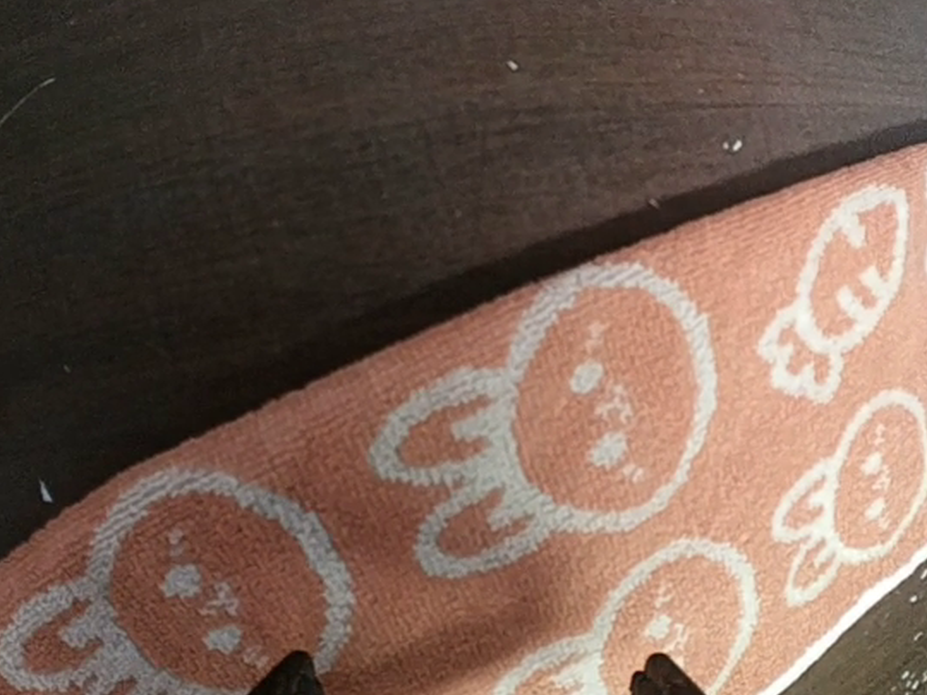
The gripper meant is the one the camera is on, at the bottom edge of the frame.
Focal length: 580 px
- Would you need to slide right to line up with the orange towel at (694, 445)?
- Yes.
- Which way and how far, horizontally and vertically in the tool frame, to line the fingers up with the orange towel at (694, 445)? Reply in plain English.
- The alignment correction needed for the orange towel at (694, 445) in the gripper's frame is 44 millimeters to the right and 30 millimeters up.
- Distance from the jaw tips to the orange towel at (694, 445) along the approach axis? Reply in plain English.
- The remaining forward travel before the fingers are even with the orange towel at (694, 445) is 34 millimeters.
